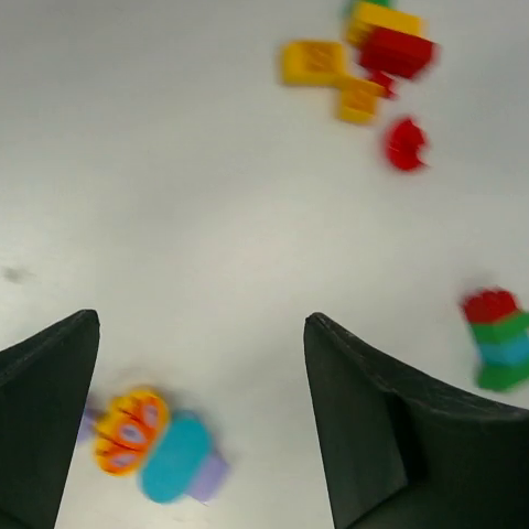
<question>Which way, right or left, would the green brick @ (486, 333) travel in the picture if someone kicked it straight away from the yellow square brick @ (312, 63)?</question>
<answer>right</answer>
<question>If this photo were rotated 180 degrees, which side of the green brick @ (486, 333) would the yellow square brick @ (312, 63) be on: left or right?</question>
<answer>right</answer>
